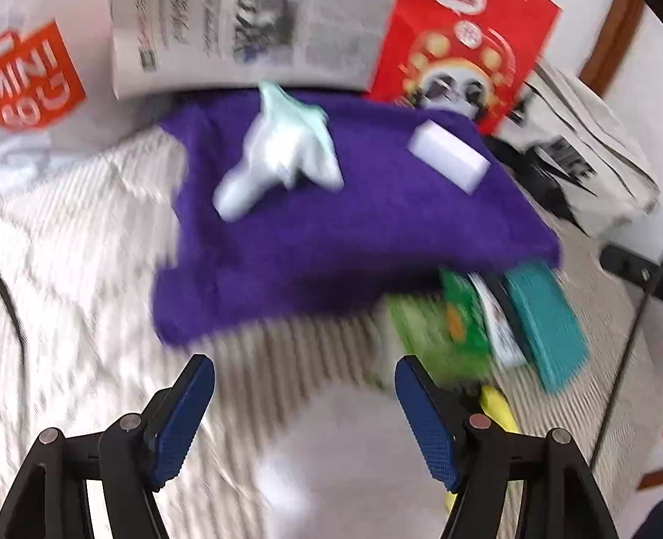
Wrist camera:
<question>The teal cloth at (545, 323) is further than the spot at pixel (265, 313) by how much?</question>
<answer>4.4 centimetres.</answer>
<question>I want to know how far the striped bed cover at (60, 258) is from the camera.</question>
<answer>16.4 centimetres.</answer>
<question>Which of the spot at pixel (288, 531) or the spot at pixel (552, 353) is the shorter distance from the camera?</question>
<answer>The spot at pixel (288, 531).</answer>
<question>Tell me the distance from the viewpoint to the spot at pixel (450, 499).</question>
<answer>14.4 centimetres.</answer>
<question>Under 34 centimetres from the camera, the spot at pixel (358, 281)? True or false?</question>
<answer>True.</answer>
<question>checking depth order, the spot at pixel (455, 183) or the spot at pixel (542, 294) nearer the camera?</question>
<answer>The spot at pixel (542, 294).</answer>
<question>How much distance lies between the striped bed cover at (60, 258) and the spot at pixel (455, 183), point to point?</question>
<answer>38.2 centimetres.</answer>
<question>How far are the teal cloth at (545, 323) and the spot at pixel (542, 294) from each other?</question>
<answer>3.0 centimetres.</answer>
